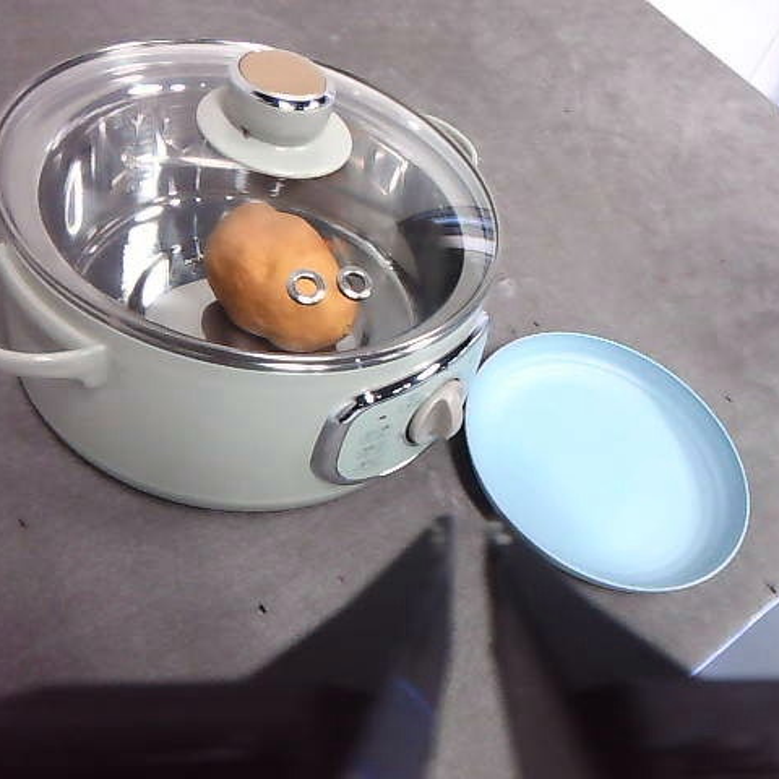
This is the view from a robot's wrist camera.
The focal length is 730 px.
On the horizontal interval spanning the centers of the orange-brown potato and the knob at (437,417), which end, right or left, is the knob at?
right
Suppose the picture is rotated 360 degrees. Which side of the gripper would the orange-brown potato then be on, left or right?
left
